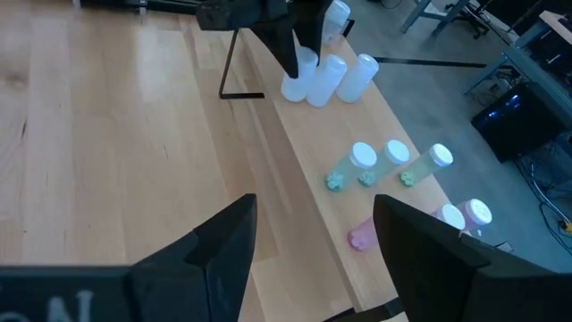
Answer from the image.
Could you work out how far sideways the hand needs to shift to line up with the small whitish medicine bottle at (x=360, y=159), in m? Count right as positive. 0.058
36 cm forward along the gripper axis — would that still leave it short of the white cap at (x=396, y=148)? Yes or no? No
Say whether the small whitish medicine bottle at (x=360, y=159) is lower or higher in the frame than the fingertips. Higher
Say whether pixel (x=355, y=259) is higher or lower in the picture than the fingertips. Lower
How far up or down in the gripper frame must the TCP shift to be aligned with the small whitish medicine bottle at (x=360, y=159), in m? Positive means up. -0.040
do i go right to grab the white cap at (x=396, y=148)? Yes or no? Yes
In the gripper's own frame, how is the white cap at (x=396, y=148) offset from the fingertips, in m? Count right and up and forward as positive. [0.103, -0.040, 0.187]
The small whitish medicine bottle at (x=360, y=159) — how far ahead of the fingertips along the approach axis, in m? 0.156
